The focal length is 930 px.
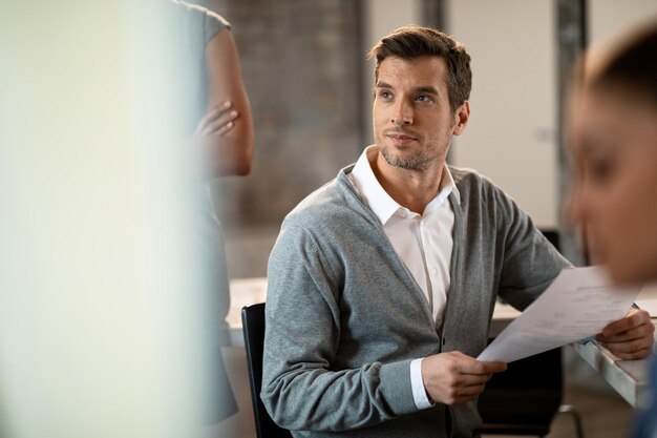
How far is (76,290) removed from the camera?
1576 mm

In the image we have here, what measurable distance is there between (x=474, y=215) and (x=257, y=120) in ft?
14.9

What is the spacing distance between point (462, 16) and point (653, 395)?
15.6 feet

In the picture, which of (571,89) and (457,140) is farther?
(457,140)

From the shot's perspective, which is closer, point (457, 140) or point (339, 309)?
point (339, 309)

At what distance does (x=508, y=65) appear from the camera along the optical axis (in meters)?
5.16

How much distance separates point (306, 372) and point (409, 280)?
23 cm

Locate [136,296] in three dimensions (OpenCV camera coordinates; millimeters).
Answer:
(-333, 135, 1621)

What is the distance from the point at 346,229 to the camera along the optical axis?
148cm

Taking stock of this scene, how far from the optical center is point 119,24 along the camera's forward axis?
5.14ft

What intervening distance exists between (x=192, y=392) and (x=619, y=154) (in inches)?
58.3

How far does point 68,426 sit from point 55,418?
0.03 m

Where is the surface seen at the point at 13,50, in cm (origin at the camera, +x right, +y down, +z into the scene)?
(-52, -28, 154)

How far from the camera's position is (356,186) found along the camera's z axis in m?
1.56

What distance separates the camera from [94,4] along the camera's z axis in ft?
5.00

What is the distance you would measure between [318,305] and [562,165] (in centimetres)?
299

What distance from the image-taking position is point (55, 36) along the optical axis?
5.07 ft

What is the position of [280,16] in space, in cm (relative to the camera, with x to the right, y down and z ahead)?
(-31, -130, 600)

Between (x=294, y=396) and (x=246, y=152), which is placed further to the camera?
(x=246, y=152)

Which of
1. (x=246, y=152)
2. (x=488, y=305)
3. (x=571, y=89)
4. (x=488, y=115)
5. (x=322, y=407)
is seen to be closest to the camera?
(x=571, y=89)

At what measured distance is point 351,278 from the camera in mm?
1452

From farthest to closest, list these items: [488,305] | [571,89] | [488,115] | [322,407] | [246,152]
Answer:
[488,115], [246,152], [488,305], [322,407], [571,89]

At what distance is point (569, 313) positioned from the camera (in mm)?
1245
